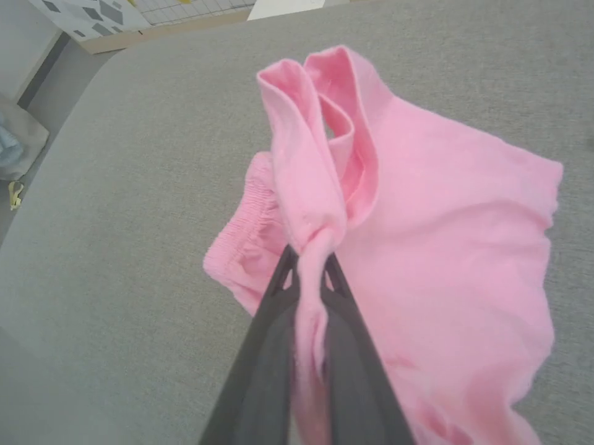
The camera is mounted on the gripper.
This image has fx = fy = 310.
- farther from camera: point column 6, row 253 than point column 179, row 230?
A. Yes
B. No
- A.
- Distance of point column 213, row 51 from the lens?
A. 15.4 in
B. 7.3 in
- A.
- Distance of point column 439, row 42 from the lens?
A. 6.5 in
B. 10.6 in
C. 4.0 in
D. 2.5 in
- B.
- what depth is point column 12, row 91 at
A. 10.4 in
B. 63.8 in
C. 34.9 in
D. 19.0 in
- B.
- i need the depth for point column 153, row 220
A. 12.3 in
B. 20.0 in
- A.
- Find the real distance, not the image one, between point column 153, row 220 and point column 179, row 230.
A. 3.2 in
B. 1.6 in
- B.
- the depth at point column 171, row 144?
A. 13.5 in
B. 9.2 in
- A.
